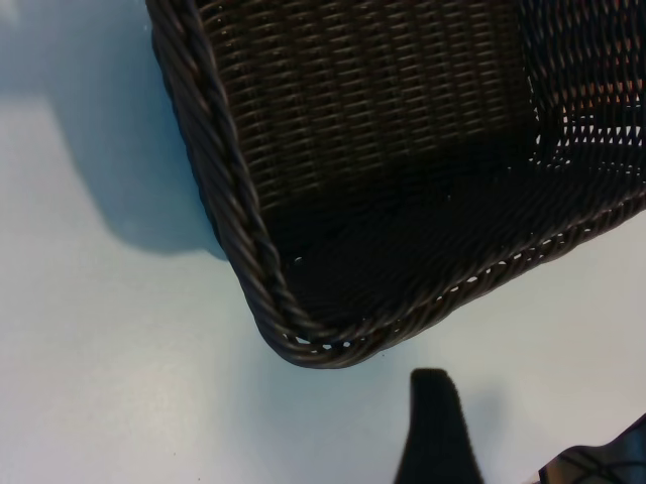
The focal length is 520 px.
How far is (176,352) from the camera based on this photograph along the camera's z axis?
279mm

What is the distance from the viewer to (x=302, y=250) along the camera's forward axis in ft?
0.919

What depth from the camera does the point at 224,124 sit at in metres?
0.167

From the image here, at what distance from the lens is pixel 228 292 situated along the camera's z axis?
291mm

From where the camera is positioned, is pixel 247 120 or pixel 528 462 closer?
pixel 247 120

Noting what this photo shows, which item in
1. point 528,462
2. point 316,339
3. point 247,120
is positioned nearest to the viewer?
point 316,339

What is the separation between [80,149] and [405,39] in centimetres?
18.1

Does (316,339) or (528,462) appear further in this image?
(528,462)

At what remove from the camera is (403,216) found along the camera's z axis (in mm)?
295

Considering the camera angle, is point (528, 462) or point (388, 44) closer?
point (388, 44)

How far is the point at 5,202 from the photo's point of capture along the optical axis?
0.232m

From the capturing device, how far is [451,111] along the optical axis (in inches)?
12.41

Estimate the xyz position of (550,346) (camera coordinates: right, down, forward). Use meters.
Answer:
(0.170, 0.091, 0.406)

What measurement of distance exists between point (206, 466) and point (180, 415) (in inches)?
1.42

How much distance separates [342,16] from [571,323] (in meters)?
0.297

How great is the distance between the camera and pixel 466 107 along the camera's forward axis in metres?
0.319

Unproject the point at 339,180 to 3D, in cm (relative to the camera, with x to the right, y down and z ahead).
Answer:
(0.5, -2.6, 28.8)

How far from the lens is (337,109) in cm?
28.3

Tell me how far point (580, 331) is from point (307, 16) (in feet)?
1.071

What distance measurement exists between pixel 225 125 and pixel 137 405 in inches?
6.92

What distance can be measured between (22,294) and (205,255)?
8.6cm

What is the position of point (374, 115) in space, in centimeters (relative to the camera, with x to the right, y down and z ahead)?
(2.5, -6.4, 29.3)

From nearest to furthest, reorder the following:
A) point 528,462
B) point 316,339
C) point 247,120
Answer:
point 316,339, point 247,120, point 528,462
